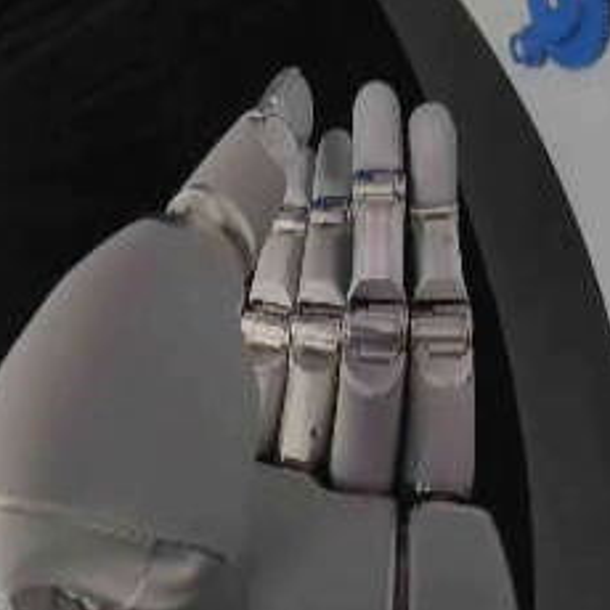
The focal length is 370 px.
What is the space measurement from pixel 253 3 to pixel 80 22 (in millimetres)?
591

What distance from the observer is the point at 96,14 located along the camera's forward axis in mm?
861

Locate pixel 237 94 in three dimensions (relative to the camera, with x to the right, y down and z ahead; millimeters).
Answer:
(-148, -401, 785)

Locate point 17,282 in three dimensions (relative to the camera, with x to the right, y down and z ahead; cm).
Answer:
(-71.4, -2.9, 70.8)

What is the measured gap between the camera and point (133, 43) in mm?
829

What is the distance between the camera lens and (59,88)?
0.810 meters

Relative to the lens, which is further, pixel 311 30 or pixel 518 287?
pixel 311 30

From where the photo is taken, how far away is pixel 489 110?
0.276 m

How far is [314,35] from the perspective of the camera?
81.0 centimetres

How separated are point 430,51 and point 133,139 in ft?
2.337

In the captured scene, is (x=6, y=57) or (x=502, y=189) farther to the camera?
(x=6, y=57)

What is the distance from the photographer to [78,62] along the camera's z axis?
82.6cm

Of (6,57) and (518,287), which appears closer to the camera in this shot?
(518,287)

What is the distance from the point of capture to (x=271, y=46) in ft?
2.651

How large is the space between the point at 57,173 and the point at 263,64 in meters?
0.593

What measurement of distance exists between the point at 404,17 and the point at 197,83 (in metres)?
0.598

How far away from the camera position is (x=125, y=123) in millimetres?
780

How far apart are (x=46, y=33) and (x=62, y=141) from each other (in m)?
0.451

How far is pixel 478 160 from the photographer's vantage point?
12.61 inches

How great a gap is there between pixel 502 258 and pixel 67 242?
2.807 ft

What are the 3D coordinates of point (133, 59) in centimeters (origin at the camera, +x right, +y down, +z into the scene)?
(-45.2, -54.7, 81.7)
